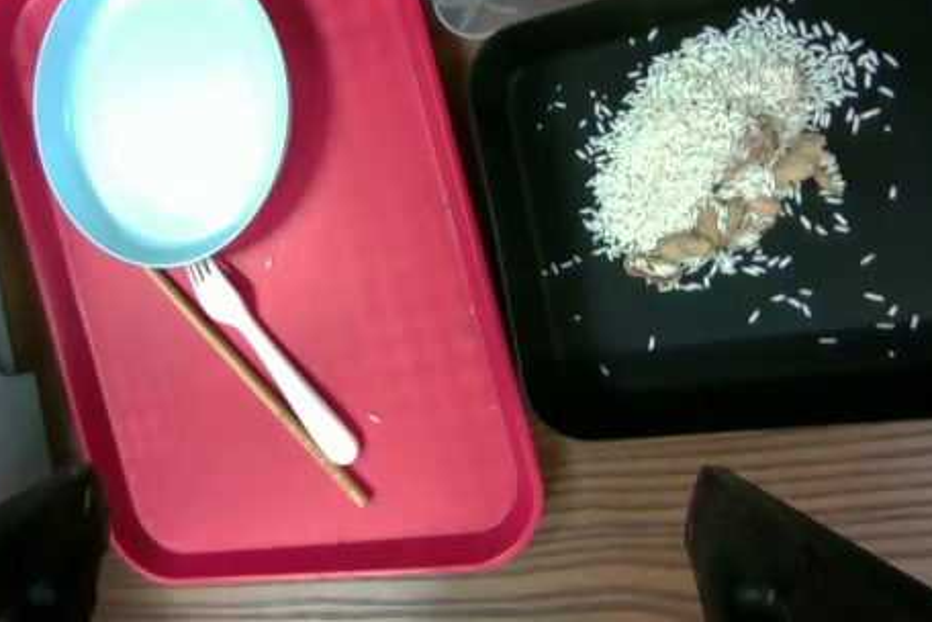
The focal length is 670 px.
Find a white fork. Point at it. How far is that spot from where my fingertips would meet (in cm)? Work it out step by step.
Where the fingertips would meet: pixel (395, 495), depth: about 9.5 cm
White fork: pixel (223, 303), depth: about 39.3 cm
Ahead = object depth - fingertip depth = 39.3 - 9.5 = 29.8 cm
Right of the fingertips: about -10.2 cm
Down from the fingertips: about -0.4 cm
Total distance = sqrt(ahead^2 + right^2 + down^2) = sqrt(29.8^2 + (-10.2)^2 + (-0.4)^2) = 31.5 cm
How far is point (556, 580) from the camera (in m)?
0.344
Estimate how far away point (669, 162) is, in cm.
29.9
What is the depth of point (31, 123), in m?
0.445
